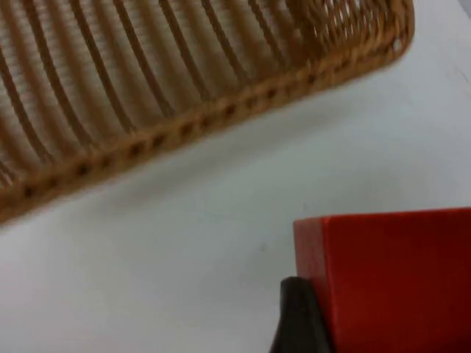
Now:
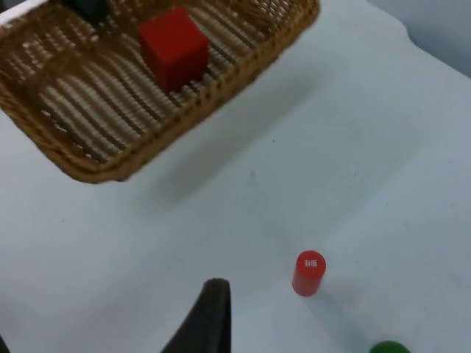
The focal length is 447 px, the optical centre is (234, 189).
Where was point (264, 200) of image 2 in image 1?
[261, 281]
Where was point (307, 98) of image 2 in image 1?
[366, 154]
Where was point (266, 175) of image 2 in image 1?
[276, 245]
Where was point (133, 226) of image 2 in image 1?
[79, 254]
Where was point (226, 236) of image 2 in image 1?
[194, 316]
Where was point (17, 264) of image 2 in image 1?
out of view
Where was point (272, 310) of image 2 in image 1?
out of view
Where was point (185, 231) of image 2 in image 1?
[143, 288]
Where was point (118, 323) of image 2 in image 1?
out of view
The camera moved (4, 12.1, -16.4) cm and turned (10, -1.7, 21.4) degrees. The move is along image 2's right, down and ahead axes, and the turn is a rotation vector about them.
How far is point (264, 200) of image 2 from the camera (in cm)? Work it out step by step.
Match in image 1: (261, 281)
Lens distortion: small
With the camera's turn undone = (261, 281) rotated by (-10, 1.7, -21.4) degrees = (324, 345)
Shift in y = 345 - 200 = 145 px
Pixels from centre = 345 - 189 = 156 px
Depth = (focal length * move down - pixels from centre * move ahead) / shift = (447 * 12.1 - 156 * (-16.4)) / 145 = (5408.7 - (-2558.4)) / 145 = 7967.1 / 145 = 54.9 cm
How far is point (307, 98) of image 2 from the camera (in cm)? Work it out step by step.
Match in image 1: (366, 154)
Lens distortion: small
With the camera's turn undone = (366, 154) rotated by (-10, 1.7, -21.4) degrees = (372, 182)
Shift in y = 182 - 98 = 84 px
Pixels from centre = 182 - 189 = -7 px
Depth = (focal length * move down - pixels from centre * move ahead) / shift = (447 * 12.1 - (-7) * (-16.4)) / 84 = (5408.7 - 114.8) / 84 = 5293.9 / 84 = 63.0 cm
